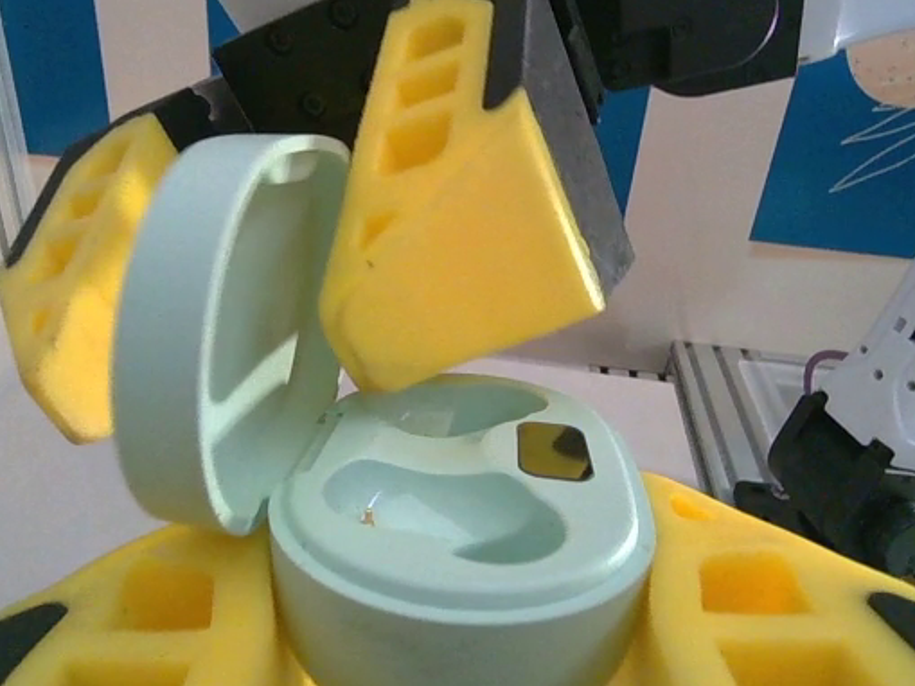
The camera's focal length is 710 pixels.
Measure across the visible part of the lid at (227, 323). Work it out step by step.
Physical span ≈ 3.6 cm
Endpoints: (219, 528), (236, 137)
Apparent span = √((236 - 219)² + (528 - 137)²) = 391 px
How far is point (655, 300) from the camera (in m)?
0.74
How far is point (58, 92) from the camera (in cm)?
71.1
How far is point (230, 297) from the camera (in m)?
0.07
